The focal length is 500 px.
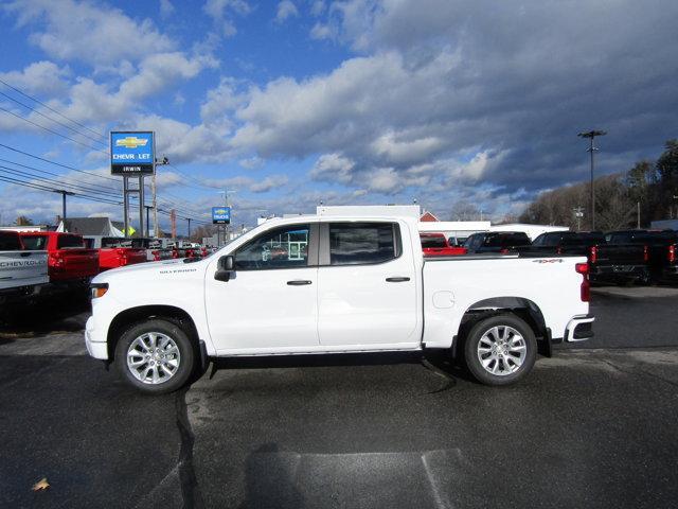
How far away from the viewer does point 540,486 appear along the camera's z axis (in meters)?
3.39

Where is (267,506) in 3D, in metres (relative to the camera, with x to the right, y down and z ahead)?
(-0.45, 1.60, 3.19)

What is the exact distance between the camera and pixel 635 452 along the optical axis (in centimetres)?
386

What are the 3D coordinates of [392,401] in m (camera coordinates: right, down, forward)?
(0.54, 1.49, 5.09)

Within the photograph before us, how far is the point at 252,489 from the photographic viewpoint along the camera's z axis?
11.2ft

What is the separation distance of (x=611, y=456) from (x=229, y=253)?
153 inches

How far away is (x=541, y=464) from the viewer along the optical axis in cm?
369

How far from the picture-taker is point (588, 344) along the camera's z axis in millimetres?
7570

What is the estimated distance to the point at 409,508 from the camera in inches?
124

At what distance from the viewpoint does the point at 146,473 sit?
366cm

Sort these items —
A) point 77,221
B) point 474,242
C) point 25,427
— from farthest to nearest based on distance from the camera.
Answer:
point 77,221 > point 474,242 > point 25,427

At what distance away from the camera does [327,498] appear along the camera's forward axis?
3.28 m

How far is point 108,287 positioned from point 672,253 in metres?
15.3

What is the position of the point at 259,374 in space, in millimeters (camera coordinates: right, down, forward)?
(-967, 1454, 6074)

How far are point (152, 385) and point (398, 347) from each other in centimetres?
267

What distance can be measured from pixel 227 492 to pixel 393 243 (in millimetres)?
3066

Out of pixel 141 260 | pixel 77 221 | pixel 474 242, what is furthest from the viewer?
pixel 77 221

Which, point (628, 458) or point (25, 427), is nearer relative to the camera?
point (628, 458)

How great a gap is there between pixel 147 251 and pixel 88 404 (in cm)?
1311

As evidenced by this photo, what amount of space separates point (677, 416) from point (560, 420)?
1.07 meters

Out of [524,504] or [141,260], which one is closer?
[524,504]

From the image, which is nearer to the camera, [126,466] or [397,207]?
[126,466]

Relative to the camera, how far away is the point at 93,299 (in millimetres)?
5375
